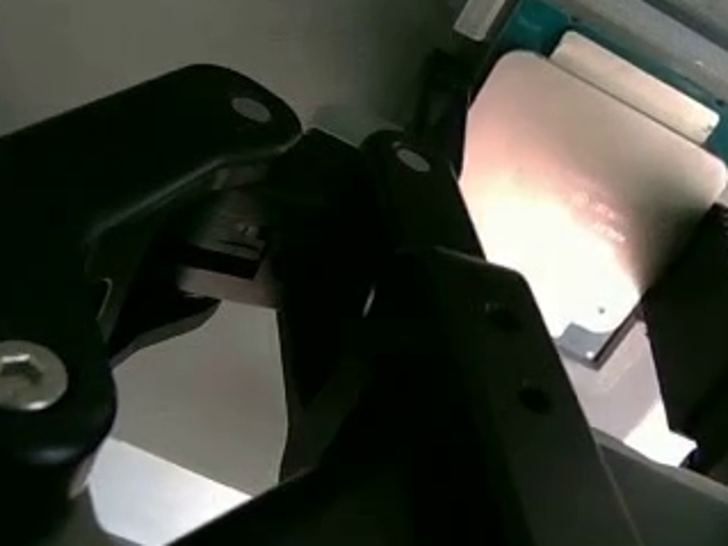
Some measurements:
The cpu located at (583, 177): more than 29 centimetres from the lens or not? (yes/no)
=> no
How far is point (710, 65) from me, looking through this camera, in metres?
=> 0.132 metres
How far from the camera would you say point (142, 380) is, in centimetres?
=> 19.5 centimetres
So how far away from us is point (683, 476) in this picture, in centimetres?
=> 9.1 centimetres
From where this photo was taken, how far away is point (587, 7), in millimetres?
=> 131 millimetres
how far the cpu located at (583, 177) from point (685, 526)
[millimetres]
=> 71 millimetres
